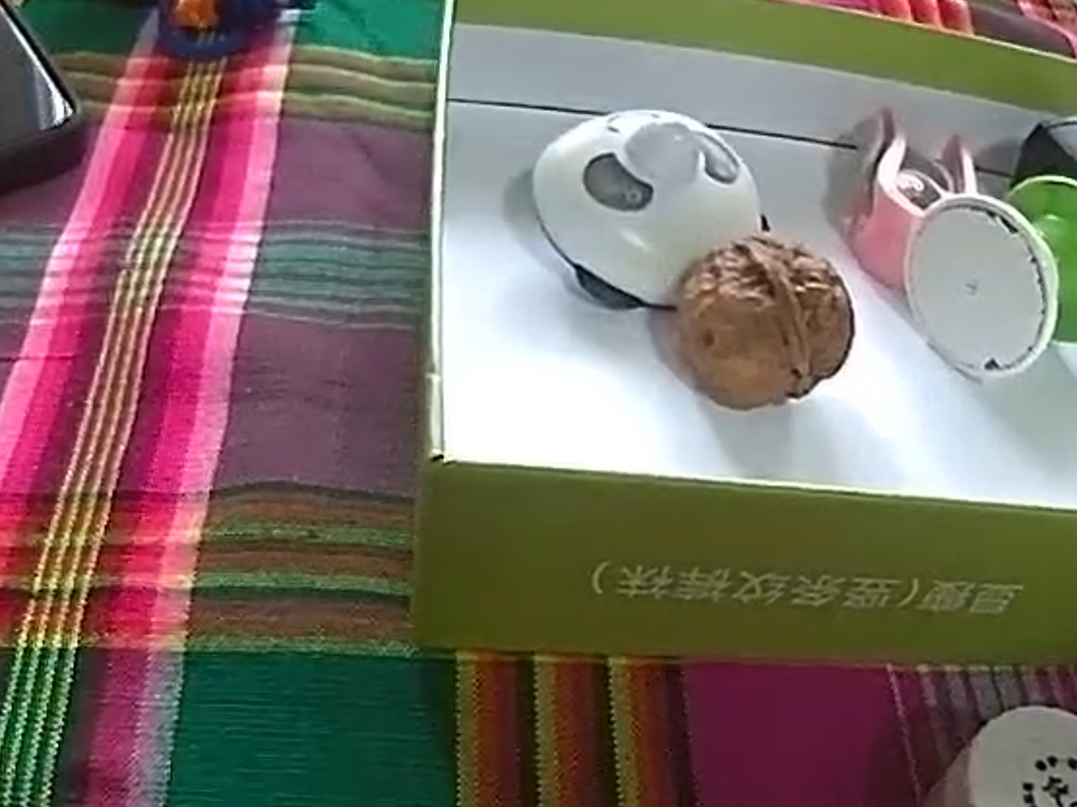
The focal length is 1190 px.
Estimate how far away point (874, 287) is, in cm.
22.6
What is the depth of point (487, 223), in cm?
21.5
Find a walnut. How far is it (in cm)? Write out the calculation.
Pixel: (768, 324)
Opposite edges: (680, 348), (847, 292)
Apparent size = sqrt((847 - 680)**2 + (348 - 292)**2) = 176 px
Actual size ~ 2.8 cm
Depth = focal length * actual size / apparent size = 1190 * 2.8 / 176 = 18.9 cm
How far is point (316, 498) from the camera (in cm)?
16.9
